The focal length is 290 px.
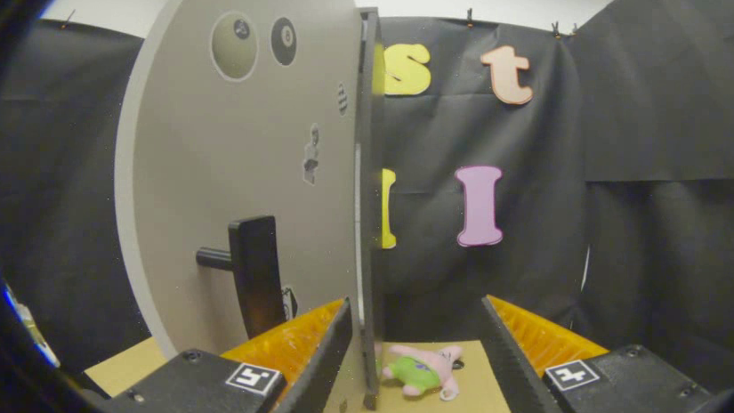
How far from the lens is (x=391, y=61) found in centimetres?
92.0

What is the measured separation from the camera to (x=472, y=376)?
2.064 feet

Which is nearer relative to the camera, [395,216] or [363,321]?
[363,321]

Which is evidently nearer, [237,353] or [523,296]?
[237,353]

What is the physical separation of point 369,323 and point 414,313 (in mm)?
594

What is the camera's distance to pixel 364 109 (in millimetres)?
406

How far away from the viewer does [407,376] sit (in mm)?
588

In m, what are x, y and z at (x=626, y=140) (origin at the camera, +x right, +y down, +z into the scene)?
(0.780, -0.230, 0.601)

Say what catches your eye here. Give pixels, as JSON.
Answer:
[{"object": "shoe cabinet door", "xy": [236, 169]}, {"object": "black handle", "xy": [254, 271]}]

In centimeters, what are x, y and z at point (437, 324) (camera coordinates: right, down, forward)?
(24.3, 49.6, 96.1)

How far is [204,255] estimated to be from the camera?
0.512 feet

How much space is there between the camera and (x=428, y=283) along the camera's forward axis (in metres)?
0.952

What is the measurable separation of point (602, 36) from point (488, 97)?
54.8 centimetres

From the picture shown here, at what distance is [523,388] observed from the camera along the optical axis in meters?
0.071

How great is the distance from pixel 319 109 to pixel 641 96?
901 millimetres

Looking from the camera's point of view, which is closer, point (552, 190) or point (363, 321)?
point (363, 321)

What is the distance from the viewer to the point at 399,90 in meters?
0.922

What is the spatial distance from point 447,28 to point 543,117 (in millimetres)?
531
